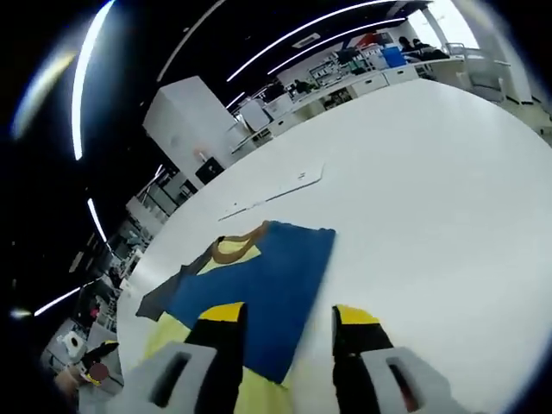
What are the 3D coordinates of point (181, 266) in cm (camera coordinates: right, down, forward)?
(-26.7, 11.9, 40.2)

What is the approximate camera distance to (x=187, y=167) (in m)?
2.75

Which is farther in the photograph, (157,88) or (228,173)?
(157,88)

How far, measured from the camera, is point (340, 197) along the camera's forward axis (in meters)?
0.23

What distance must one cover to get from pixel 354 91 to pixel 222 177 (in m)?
1.69

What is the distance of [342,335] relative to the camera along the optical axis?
0.07m

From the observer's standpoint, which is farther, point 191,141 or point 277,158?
point 191,141

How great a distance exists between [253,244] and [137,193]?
6.19m

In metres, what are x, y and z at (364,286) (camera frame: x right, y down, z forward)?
(0.063, 0.054, 0.130)

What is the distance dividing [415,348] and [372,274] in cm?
7.3

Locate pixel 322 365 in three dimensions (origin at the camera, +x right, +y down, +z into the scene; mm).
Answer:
(27, 107, 100)

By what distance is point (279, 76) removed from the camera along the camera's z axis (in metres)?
4.90

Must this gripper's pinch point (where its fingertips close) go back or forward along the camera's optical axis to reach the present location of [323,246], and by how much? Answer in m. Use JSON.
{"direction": "forward", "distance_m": 0.058}

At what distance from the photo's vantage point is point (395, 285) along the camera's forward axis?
113 millimetres

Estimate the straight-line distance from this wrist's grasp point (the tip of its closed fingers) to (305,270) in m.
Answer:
0.05

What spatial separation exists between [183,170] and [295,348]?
3.41 m

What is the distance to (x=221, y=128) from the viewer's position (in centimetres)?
263.3

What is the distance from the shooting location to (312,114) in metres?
2.48

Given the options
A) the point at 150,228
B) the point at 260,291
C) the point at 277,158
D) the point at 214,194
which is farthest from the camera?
the point at 150,228

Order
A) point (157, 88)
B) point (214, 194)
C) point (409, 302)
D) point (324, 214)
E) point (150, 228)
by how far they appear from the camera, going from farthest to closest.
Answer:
point (150, 228) > point (157, 88) > point (214, 194) > point (324, 214) > point (409, 302)

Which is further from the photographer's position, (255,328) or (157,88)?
(157,88)

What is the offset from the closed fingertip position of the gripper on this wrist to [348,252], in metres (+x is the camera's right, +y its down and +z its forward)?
(0.049, -0.024, 0.037)

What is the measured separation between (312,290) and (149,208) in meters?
6.23

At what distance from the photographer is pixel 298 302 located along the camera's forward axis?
15.1cm

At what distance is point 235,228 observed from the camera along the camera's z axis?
0.36m

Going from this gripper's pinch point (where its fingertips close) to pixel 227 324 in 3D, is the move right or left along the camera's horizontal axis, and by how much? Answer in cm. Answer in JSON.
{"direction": "left", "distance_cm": 4.1}

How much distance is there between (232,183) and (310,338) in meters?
0.66
